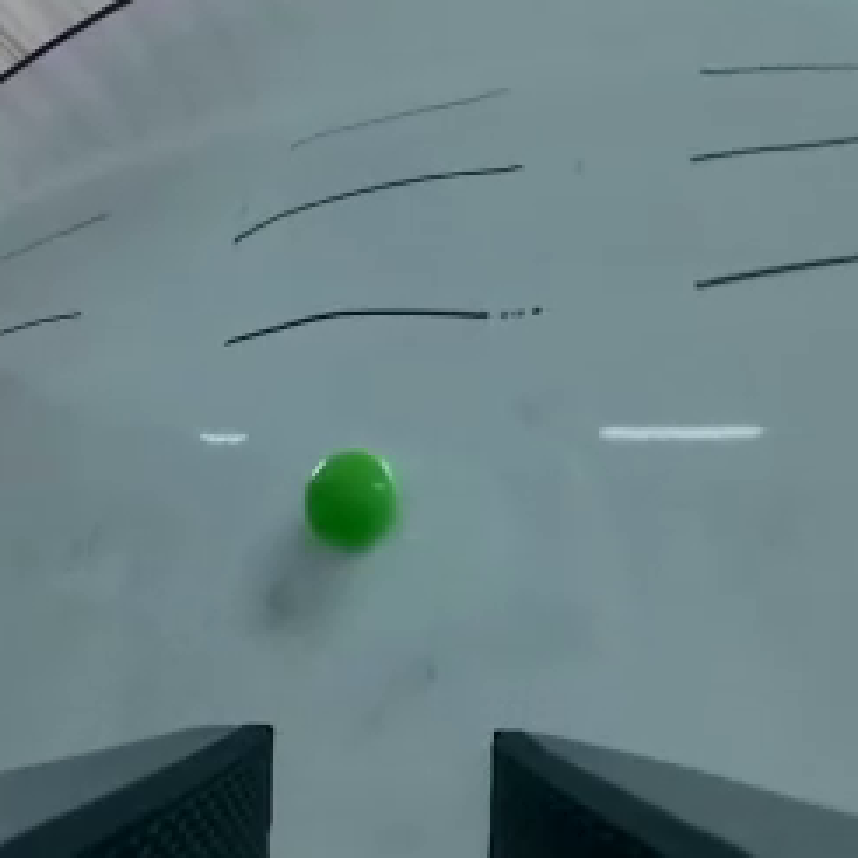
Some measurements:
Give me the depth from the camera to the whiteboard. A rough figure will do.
106 millimeters

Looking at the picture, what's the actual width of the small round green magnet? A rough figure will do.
25 millimeters

